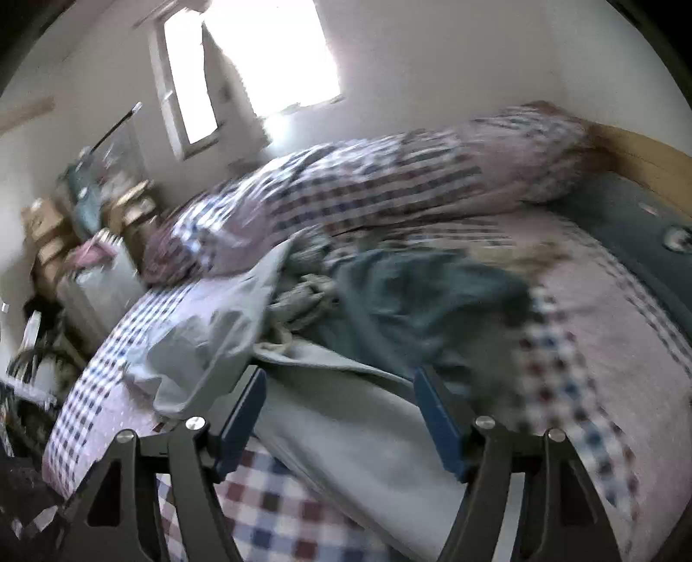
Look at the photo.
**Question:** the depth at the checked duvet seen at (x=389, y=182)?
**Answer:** 701 mm.

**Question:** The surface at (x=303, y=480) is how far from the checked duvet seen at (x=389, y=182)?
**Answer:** 728 mm.

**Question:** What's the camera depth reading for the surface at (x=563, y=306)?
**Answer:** 369 mm.

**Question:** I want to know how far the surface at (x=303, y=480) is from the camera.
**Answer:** 246 mm.

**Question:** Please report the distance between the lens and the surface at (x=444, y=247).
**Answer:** 615 mm.

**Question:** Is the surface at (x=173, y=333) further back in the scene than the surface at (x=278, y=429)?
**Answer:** Yes.

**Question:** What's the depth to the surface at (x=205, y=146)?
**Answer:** 1153 mm.

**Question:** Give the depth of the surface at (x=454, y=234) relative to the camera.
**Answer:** 672 mm.

